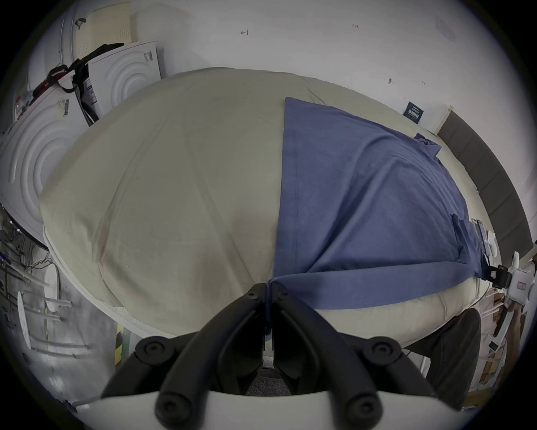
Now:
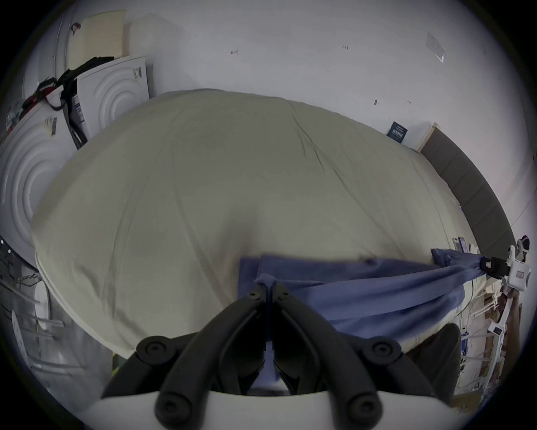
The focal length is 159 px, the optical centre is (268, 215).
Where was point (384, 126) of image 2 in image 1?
[400, 105]
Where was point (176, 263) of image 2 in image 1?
[167, 203]
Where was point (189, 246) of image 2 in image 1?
[182, 188]
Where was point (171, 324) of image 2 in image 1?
[151, 266]
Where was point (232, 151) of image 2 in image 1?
[236, 110]
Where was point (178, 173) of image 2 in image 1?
[181, 130]
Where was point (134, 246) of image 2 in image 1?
[131, 193]
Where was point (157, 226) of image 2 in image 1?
[155, 173]
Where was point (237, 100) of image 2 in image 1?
[247, 74]
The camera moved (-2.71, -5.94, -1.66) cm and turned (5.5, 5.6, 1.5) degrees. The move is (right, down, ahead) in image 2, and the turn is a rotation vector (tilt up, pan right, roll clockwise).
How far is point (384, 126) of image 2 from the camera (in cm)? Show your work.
In image 1: (400, 105)
Lens distortion: too large to triangulate
Estimated depth ≈ 88.6 cm
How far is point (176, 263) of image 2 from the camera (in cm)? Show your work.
In image 1: (167, 203)
Lens distortion: too large to triangulate
Estimated depth ≈ 18.6 cm
